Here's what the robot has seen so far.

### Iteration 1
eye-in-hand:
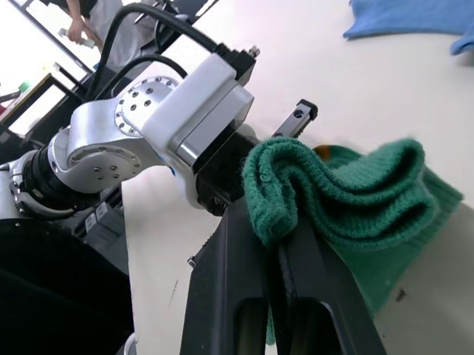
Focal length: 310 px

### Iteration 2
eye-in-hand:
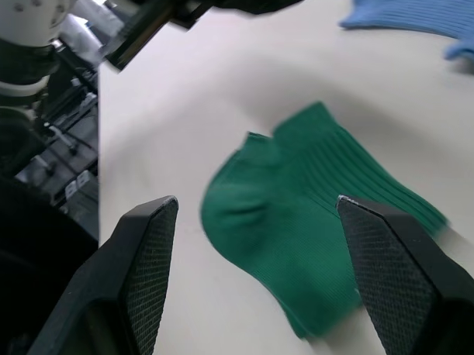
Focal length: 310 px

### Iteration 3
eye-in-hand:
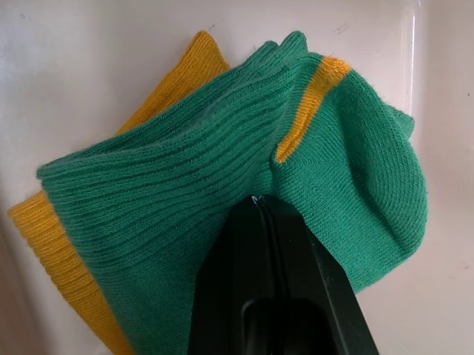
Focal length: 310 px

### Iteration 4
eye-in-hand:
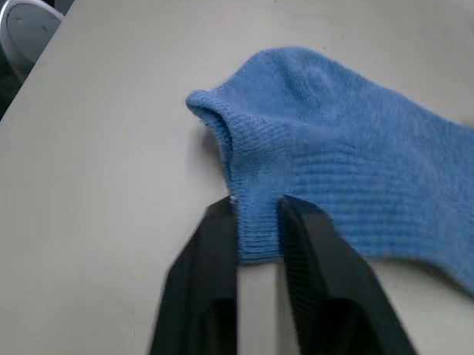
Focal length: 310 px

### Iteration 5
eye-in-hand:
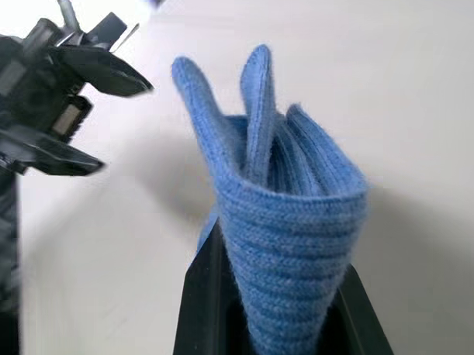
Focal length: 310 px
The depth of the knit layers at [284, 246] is 5.1 centimetres.
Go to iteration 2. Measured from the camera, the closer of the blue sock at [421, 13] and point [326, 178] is point [326, 178].
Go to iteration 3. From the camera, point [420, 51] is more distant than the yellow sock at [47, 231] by 7.1 centimetres.
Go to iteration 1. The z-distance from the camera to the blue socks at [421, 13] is 24.8 centimetres.
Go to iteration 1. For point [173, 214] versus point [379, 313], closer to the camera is point [379, 313].
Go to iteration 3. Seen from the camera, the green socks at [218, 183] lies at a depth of 8.3 centimetres.
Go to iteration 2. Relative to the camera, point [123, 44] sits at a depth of 14.9 centimetres.
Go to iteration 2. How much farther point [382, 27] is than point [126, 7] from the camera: 5.3 centimetres.
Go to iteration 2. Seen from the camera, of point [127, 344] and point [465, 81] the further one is point [465, 81].
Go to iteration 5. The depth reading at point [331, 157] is 6.6 centimetres.
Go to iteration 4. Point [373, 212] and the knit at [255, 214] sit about 4.1 centimetres from each other.
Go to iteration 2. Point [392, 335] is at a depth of 7.2 centimetres.
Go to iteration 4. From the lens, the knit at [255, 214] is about 9.9 centimetres away.
